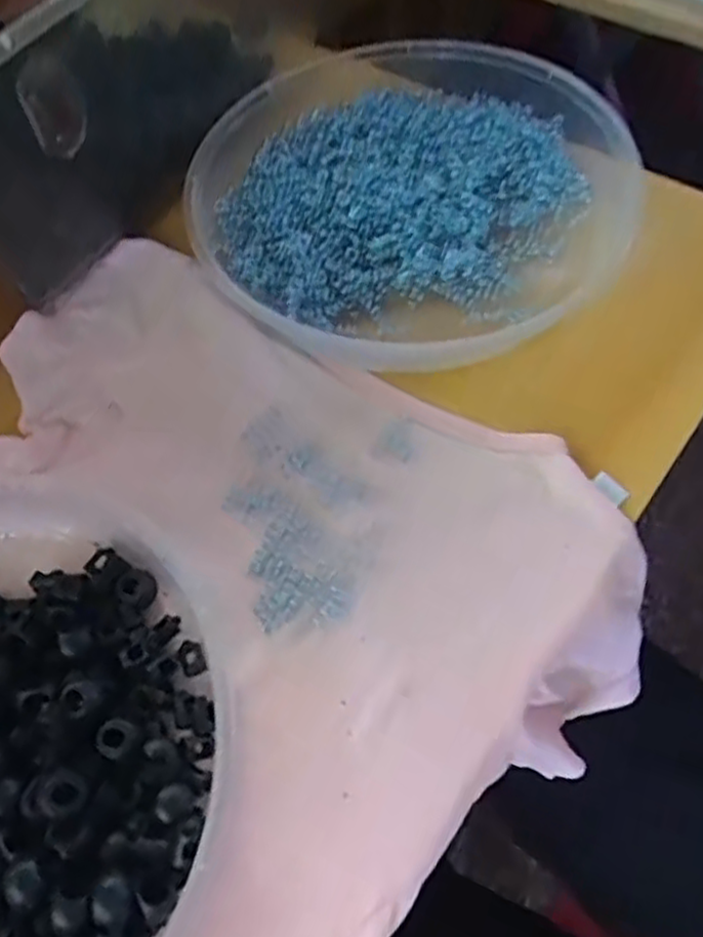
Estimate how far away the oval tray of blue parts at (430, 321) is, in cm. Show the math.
Edges: (184, 206), (643, 206)
Actual size ≈ 25.6 cm
Apparent size = 643 - 184 = 459 px
Focal length ≈ 740 px
Depth = focal length × actual size / apparent size = 740 × 25.6 / 459 = 41.3 cm
